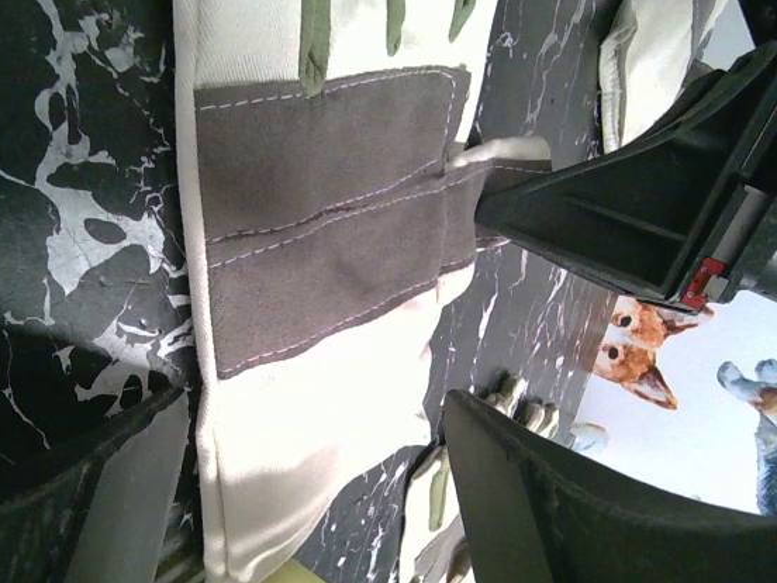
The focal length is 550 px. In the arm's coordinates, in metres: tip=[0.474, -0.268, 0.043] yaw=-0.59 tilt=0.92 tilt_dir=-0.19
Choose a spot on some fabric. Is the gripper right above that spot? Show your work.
Fabric: at (662, 26)
Going straight down, the gripper lands at: (273, 378)
Error right in the image ~ 0.317 m
Error up in the image ~ 0.077 m
Image right, in the arm's axes = (cos(yaw), sin(yaw)) = (cos(-0.59), sin(-0.59)) = (0.831, -0.556)
Image up, in the arm's axes = (-sin(yaw), cos(yaw)) = (0.556, 0.831)
Move = error right * image right + error up * image up = 0.317 * (0.831, -0.556) + 0.077 * (0.556, 0.831) = (0.306, -0.112) m
New position = tip + move = (0.474, -0.268) + (0.306, -0.112) = (0.780, -0.380) m
Distance to move = sqrt(0.306**2 + (-0.112)**2) = 0.326 m
Lined up (within 0.02 m)? 0.326 >= 0.02, so no
